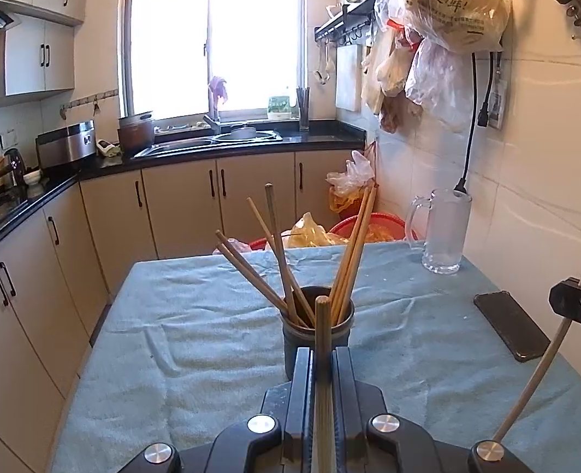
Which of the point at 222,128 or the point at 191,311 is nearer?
the point at 191,311

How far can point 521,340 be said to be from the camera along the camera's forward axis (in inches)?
15.64

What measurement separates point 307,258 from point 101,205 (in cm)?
129.9

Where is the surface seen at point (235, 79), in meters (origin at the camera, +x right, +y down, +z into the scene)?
(-0.362, -0.988, 1.930)

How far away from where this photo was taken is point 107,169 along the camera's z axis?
4.706ft

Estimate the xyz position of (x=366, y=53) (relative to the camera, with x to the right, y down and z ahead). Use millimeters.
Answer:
(313, -823, 1316)

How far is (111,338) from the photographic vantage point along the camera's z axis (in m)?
0.45

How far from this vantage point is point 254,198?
5.260 ft

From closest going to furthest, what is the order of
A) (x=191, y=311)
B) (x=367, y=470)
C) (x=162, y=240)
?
(x=367, y=470), (x=191, y=311), (x=162, y=240)

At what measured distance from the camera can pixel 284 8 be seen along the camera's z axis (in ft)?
5.81

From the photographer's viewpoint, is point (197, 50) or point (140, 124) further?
point (197, 50)

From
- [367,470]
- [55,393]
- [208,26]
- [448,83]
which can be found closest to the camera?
[367,470]

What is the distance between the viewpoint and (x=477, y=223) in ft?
2.49

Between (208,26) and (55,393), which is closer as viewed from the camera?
(55,393)

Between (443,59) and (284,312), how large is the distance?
746 mm

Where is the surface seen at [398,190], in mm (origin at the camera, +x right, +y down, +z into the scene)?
(407, -180, 1230)

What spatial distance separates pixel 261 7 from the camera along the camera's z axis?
175.4cm

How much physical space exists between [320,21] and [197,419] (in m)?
2.10

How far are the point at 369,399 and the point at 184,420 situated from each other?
320mm

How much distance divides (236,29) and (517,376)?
217.6cm

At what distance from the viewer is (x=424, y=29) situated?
1.966 ft

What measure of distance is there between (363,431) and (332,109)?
206.0 centimetres

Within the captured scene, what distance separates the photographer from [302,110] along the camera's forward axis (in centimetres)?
188.3
